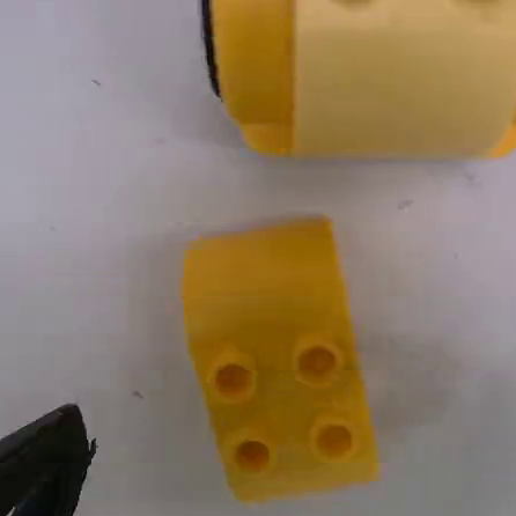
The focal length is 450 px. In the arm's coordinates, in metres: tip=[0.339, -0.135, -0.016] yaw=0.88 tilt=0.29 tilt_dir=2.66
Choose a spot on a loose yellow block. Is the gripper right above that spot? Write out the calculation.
Loose yellow block: at (278, 356)
Spot straight below the gripper: (307, 427)
Gap right in the image ≈ -0.005 m
Gap up in the image ≈ 0.018 m
Image right, in the arm's axes = (cos(yaw), sin(yaw)) = (cos(0.88), sin(0.88)) = (0.637, 0.771)
Image up, in the arm's axes = (-sin(yaw), cos(yaw)) = (-0.771, 0.637)
Move = gap right × image right + gap up × image up = -0.005 × (0.637, 0.771) + 0.018 × (-0.771, 0.637) = (-0.017, 0.008) m
New position = tip + move = (0.339, -0.135) + (-0.017, 0.008) = (0.322, -0.127) m
Length of the move = √((-0.017)² + 0.008²) = 0.019 m
Lined up (within 0.02 m)? 0.019 < 0.02, so yes
